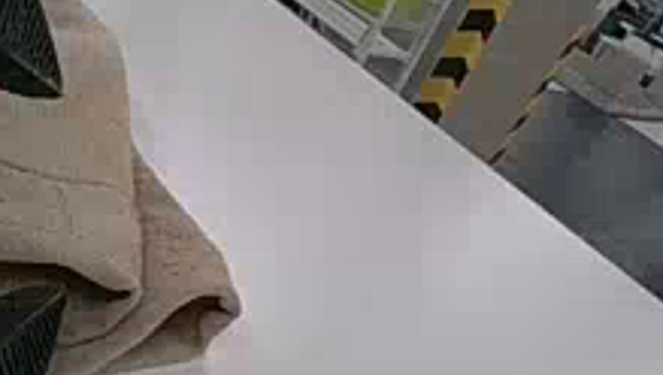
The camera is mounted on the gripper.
- Find the distance between the surface at [606, 122] and the camera. Report lengths in cm.
= 586.5
- Give me the range from the camera to the surface at [464, 192]. Report lengths in cm.
= 52.0
- Work out how far the surface at [464, 192] is from the surface at [494, 52]. Report lengths in cm.
= 211.3
- Could you estimate how far the surface at [68, 213] is from the camera in cm?
= 23.4
